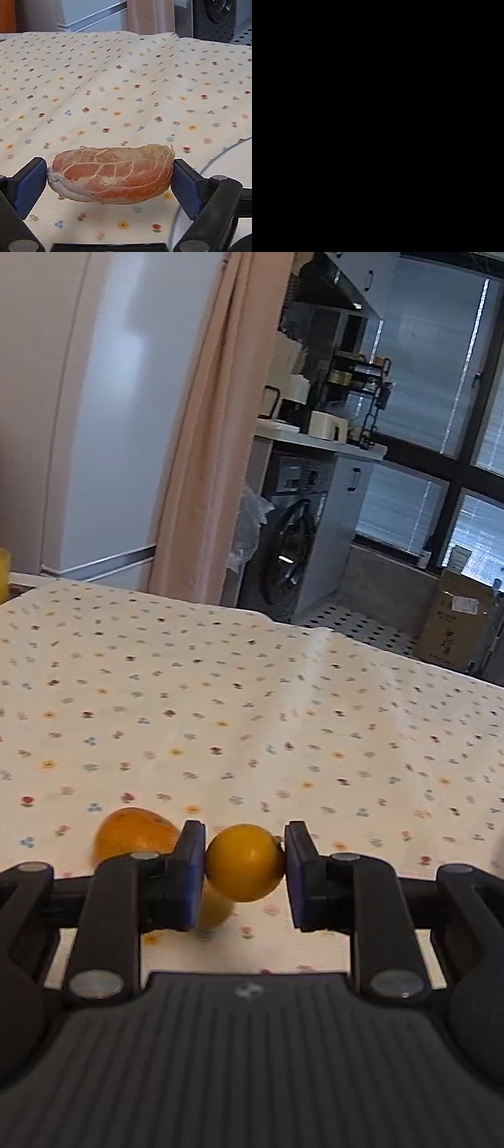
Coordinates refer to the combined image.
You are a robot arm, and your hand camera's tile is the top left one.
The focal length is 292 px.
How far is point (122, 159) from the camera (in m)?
0.13
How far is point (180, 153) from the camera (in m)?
0.26
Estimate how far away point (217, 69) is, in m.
0.38
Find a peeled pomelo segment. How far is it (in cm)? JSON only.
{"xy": [111, 178], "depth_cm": 12.6}
